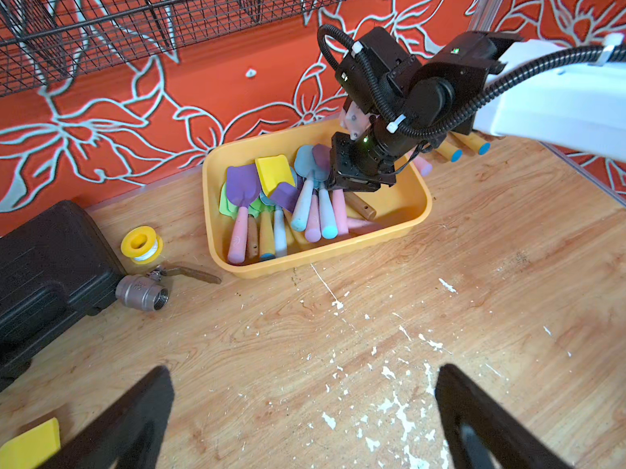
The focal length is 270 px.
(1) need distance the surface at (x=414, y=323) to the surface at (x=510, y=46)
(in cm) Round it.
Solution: 33 centimetres
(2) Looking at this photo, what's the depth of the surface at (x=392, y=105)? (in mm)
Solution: 301 millimetres
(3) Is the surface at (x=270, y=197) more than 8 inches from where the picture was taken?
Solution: Yep
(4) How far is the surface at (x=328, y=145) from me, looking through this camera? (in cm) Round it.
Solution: 54 centimetres
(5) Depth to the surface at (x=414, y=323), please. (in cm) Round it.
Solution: 42 centimetres
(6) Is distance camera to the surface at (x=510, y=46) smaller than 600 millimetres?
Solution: Yep
